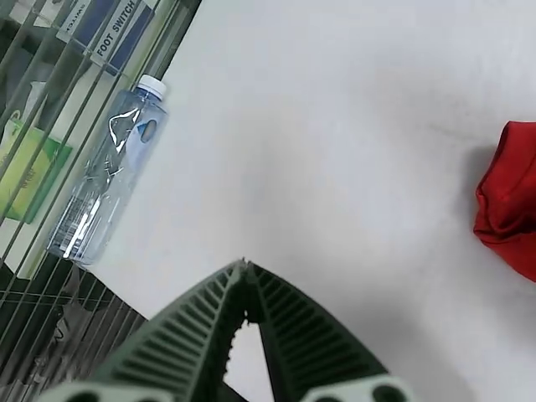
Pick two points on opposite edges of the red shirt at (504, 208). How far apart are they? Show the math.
Physical span ≈ 8.8 cm
Edges: (504, 127), (504, 260)
Span in pixels = 260 - 127 = 133 px
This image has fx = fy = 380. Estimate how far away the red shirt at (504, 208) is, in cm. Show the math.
Distance from the camera = focal length × physical span / span in pixels = 380 × 8.8 / 133 = 25.1 cm
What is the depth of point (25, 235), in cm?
49.8
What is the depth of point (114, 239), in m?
0.458
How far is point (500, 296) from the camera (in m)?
0.255
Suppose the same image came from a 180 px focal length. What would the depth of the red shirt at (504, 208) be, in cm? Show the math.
Distance from the camera = focal length × physical span / span in pixels = 180 × 8.8 / 133 = 11.9 cm
